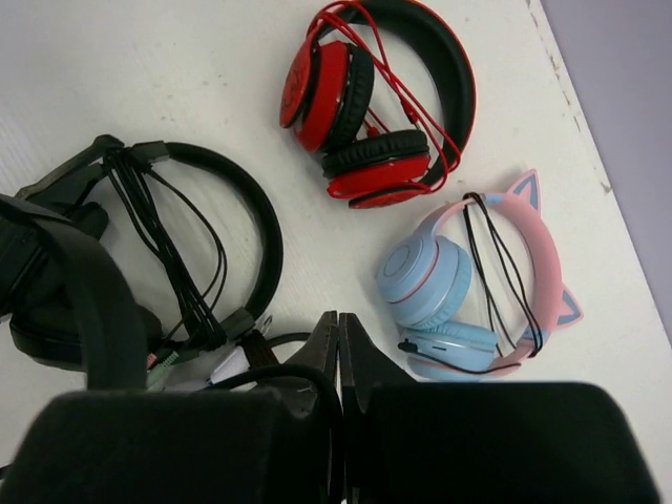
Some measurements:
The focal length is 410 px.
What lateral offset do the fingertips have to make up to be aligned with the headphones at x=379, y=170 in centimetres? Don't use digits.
Right: three centimetres

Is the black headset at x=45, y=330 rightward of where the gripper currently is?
No

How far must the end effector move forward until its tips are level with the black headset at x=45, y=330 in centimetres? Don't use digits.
Five centimetres

